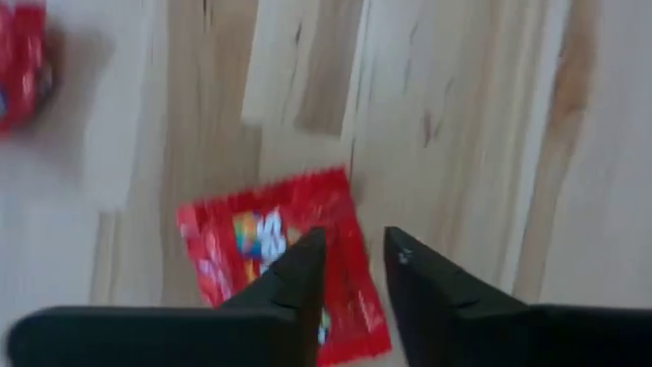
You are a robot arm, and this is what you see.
Operator: left/right distance from the fingertips to the red candy packet at column 240, row 228
I need it in inches.
Robot: 1.8 to the left
Operator: Range to the red candy packet at column 240, row 228 (inches)? Just the number.
Robot: 5.4
